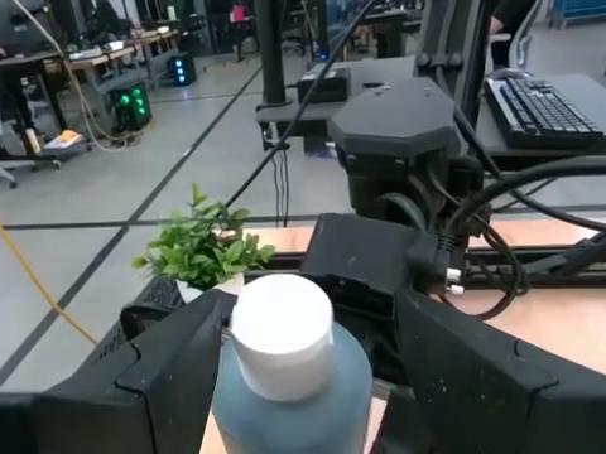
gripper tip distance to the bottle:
3 centimeters.
